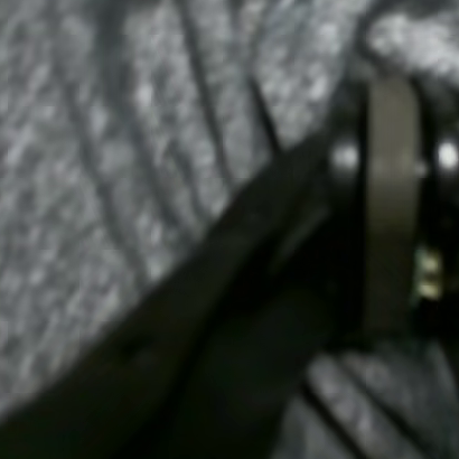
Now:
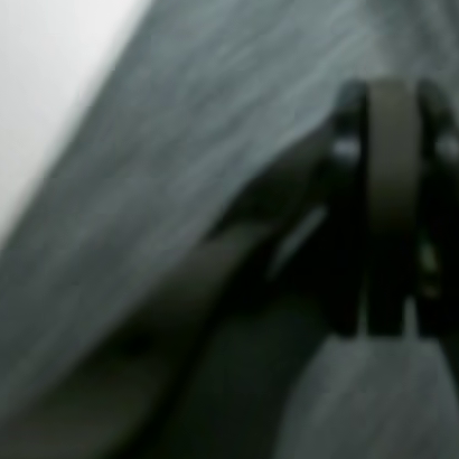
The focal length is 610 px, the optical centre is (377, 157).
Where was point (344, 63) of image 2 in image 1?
[28, 385]
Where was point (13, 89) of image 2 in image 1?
out of view
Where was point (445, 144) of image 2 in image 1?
on the gripper
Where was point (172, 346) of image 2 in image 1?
on the gripper
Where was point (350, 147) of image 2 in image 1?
on the gripper
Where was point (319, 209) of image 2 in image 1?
on the gripper
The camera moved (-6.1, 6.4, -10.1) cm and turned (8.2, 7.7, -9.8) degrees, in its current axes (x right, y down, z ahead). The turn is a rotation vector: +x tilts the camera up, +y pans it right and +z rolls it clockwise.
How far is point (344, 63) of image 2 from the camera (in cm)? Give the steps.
Match in image 1: (28, 385)
Lens distortion: small
Without the rotation = (28, 385) rotated by (-8.2, -7.7, 9.8) degrees = (-168, 437)
Parallax in x = -168 − 344 = -512 px
Pixels from centre = -168 − 377 = -545 px
Depth = (focal length × move right − pixels from centre × move ahead) / parallax = (610 × (-6.1) − (-545) × (-10.1)) / (-512) = (-3721 − 5504.5) / (-512) = -9225.5 / (-512) = 18.0 cm
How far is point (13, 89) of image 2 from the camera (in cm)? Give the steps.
Match in image 1: out of view, so can't triangulate
Estimated depth ≈ 14.5 cm
